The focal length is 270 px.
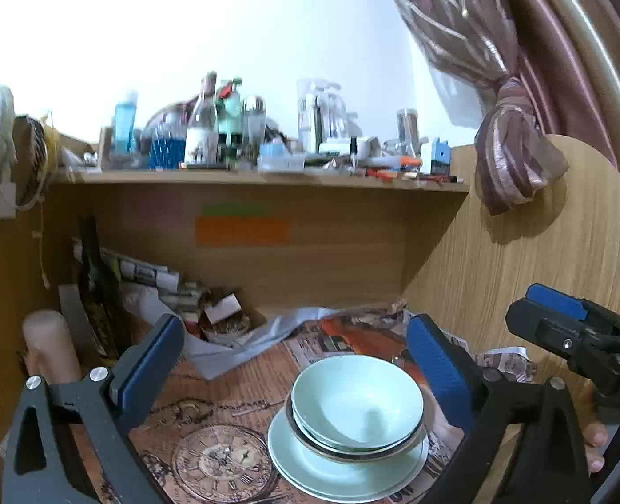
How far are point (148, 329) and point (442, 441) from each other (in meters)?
0.482

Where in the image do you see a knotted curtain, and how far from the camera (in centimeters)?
[514,146], 26.5 centimeters

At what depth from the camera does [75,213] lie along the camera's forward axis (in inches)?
15.56

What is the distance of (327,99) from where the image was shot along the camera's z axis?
0.517m

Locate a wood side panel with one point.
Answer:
(540, 262)

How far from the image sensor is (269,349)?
52.5cm

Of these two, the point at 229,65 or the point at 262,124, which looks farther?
the point at 229,65

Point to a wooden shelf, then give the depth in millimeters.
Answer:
(252,180), 353 millimeters

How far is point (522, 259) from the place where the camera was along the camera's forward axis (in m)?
0.351

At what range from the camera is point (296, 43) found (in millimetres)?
523

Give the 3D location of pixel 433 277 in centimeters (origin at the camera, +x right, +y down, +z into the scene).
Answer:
(28.5, 6.1, 58.4)

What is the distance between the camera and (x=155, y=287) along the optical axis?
1.400ft

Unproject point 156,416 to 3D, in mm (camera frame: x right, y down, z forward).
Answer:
(-212, 239, 292)

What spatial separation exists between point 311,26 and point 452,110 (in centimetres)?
41.1

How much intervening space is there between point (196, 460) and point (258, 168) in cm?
38.1

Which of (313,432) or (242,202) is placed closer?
(313,432)

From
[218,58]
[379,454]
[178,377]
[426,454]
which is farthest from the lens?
[218,58]

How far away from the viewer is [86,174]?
28.0cm

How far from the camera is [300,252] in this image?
622 mm

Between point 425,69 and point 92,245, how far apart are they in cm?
84.9

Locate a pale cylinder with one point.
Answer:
(47, 342)
